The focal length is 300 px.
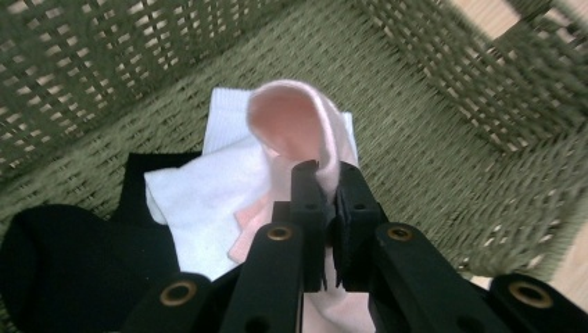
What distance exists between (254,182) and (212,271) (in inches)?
2.47

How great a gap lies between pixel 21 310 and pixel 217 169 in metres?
0.142

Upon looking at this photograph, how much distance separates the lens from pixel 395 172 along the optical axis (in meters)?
0.258

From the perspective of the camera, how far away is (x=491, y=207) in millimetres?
216

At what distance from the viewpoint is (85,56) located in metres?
0.183

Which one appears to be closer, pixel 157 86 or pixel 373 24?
pixel 157 86

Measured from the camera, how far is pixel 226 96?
0.241 meters

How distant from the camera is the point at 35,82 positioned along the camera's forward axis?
0.174 meters

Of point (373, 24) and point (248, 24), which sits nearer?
point (248, 24)

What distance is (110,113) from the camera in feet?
0.760

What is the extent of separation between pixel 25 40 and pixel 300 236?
18.1 cm

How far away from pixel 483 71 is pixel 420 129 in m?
0.066

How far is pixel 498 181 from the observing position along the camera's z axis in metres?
0.245

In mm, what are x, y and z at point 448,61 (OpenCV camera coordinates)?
(136, -92, 263)

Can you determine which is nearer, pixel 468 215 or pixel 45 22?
pixel 45 22

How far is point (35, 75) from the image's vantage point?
0.171m

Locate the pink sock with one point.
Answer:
[294, 121]

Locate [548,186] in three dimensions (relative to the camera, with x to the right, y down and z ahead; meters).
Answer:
(0.153, 0.012, 0.179)
